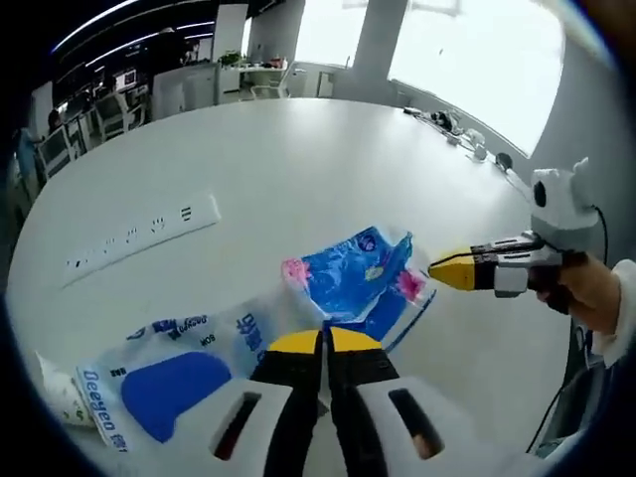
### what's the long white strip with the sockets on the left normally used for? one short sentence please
it's used for plugging several electrical devices into one power source.

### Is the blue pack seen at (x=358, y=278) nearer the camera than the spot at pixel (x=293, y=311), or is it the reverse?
spot at pixel (x=293, y=311)

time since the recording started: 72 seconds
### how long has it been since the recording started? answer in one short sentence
it's been 72 seconds since the recording started.

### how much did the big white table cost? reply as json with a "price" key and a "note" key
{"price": null, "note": "can't tell the price from the photo"}

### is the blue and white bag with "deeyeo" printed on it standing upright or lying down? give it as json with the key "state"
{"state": "lying down"}

